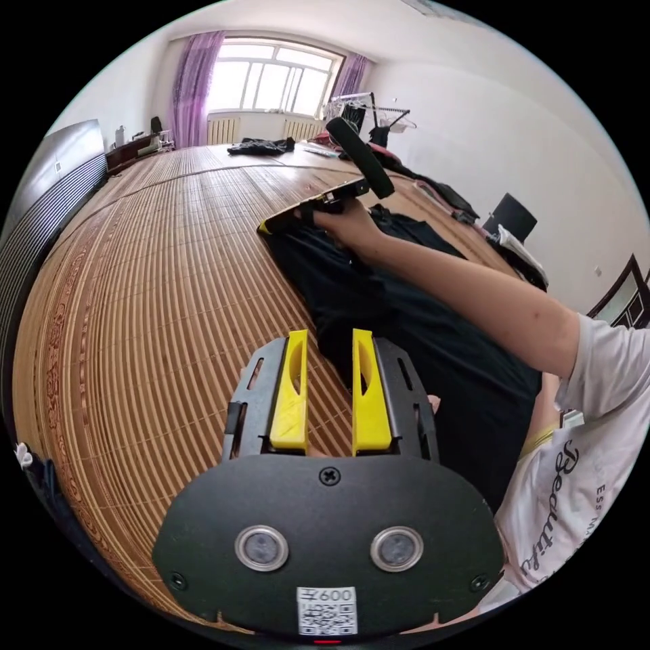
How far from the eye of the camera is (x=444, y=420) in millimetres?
261

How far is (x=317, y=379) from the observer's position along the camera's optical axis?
0.806ft

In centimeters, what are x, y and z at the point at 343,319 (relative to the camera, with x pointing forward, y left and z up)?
(29.0, -2.3, 1.7)

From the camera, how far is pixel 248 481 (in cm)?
4.3

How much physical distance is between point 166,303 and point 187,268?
0.273ft

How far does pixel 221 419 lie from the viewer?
7.27 inches

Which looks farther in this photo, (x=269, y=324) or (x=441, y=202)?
(x=441, y=202)

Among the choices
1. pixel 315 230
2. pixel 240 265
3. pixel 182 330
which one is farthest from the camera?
pixel 315 230

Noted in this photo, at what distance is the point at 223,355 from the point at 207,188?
615mm

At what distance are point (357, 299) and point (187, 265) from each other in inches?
12.68

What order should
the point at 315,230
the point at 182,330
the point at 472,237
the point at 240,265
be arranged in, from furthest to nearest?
the point at 472,237 → the point at 315,230 → the point at 240,265 → the point at 182,330

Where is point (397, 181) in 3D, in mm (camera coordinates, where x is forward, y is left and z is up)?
(996, -462, 998)

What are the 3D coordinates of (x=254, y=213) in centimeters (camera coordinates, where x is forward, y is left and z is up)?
(41.9, 19.4, 30.3)

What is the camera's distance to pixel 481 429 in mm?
266

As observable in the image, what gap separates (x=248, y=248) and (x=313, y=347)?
0.815 ft

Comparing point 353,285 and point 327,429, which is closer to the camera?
point 327,429

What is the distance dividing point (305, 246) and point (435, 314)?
314 mm

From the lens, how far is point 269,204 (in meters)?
0.46

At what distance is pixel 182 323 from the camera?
0.23m

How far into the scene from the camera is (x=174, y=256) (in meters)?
0.28

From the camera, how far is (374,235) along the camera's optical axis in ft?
0.89

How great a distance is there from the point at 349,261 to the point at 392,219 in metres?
0.38

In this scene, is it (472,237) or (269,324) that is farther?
(472,237)
